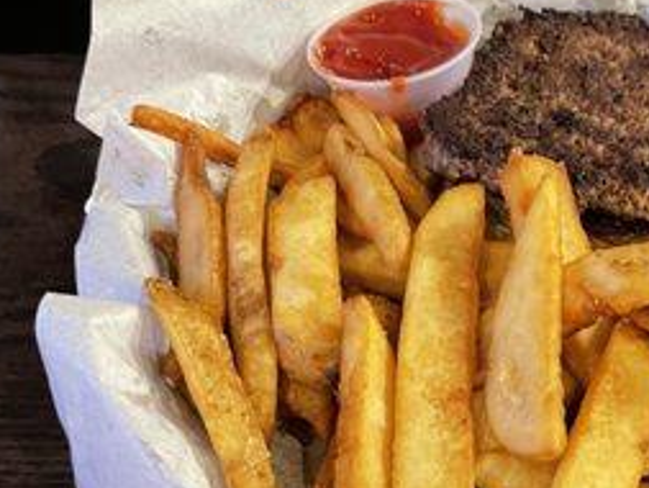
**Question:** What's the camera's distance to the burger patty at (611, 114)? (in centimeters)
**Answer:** Approx. 64.1 cm

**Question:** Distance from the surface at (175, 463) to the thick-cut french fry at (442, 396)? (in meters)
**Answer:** Approx. 0.077 m

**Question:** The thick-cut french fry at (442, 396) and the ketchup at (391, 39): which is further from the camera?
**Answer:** The ketchup

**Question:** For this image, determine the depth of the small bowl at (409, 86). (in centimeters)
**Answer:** Approx. 66.4 cm

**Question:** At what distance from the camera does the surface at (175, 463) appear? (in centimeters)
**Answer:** Approx. 54.0 cm

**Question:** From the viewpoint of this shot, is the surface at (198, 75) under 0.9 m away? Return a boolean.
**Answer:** True

